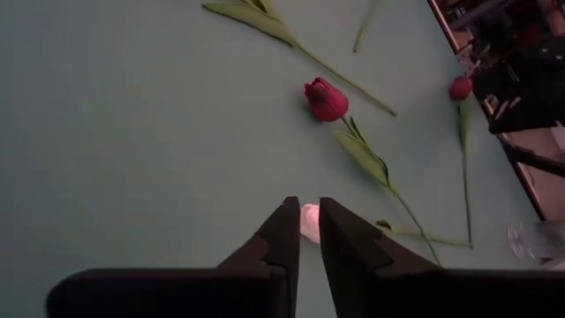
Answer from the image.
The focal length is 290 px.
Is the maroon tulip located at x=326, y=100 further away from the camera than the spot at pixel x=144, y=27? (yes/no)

yes

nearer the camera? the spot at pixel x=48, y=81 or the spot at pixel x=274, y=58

the spot at pixel x=48, y=81

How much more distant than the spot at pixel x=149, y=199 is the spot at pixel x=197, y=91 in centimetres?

4.2 cm

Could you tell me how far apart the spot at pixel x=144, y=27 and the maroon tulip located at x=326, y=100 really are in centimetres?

15.9 cm

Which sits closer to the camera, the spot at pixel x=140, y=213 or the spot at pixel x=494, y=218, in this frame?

the spot at pixel x=140, y=213

